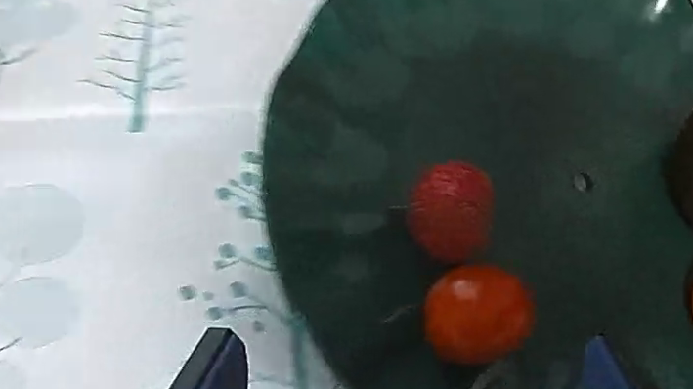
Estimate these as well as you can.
**Question:** To get the red tomato at (476, 312) out of the picture by the shortest sideways route, do I slide it right or left?
**Answer:** Right.

**Question:** Suppose the picture is drawn on a screen starting at its top row. Which shows up first, the red tomato at (476, 312) or the red lychee?
**Answer:** The red lychee.

**Question:** Someone sharing the camera's viewpoint is told to glance toward the red lychee. With 12 o'clock straight ahead, should they glance nearer 9 o'clock or 3 o'clock?
**Answer:** 3 o'clock.

